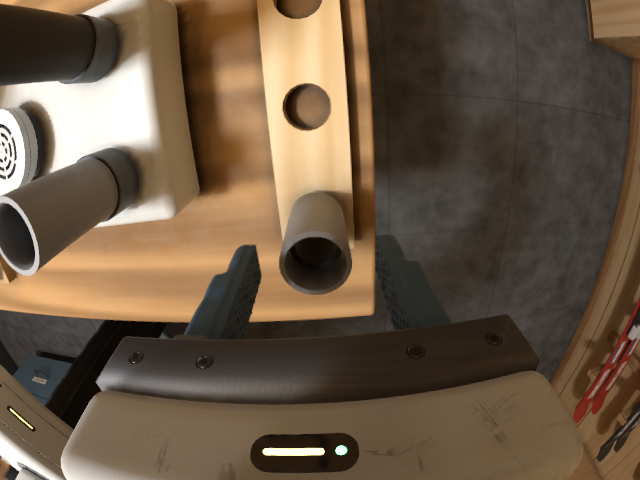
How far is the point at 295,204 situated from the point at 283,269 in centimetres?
5.9

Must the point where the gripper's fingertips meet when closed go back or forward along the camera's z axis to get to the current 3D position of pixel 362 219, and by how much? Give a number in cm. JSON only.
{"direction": "forward", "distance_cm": 7.5}

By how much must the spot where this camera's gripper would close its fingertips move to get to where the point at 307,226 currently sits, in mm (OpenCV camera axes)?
(-5, -15, -8)

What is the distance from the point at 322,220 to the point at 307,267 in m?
0.034

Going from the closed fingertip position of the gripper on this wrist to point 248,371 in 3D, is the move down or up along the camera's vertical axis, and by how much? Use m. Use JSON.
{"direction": "down", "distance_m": 0.021}

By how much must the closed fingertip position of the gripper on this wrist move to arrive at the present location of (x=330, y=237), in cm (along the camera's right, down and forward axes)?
(0.7, -1.0, -1.3)

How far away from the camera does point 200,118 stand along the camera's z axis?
0.204 metres

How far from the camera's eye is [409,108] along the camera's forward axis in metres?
0.930

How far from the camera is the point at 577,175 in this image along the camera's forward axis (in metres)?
1.005

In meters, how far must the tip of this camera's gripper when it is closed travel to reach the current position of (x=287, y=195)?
0.067

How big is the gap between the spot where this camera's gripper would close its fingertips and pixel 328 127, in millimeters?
87

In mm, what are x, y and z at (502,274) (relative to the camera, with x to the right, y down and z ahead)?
(792, 150, 1204)

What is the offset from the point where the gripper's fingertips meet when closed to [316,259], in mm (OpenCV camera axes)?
(0, 3, 23)

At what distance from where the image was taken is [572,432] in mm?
38

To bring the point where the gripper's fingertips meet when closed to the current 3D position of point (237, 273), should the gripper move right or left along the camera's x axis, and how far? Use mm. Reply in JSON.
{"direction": "left", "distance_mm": 34}

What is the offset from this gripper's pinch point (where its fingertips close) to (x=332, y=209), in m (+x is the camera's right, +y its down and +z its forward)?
(0.009, -0.027, 0.022)

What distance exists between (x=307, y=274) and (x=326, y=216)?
34mm

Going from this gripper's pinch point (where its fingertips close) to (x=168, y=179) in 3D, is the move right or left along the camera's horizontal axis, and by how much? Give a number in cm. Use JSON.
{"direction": "left", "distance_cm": 8.9}

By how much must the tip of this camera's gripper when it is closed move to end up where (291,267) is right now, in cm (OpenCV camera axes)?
(-1.4, 0.6, 0.6)

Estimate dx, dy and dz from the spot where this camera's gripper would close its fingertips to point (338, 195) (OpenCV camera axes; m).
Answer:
(0.014, -0.039, 0.050)
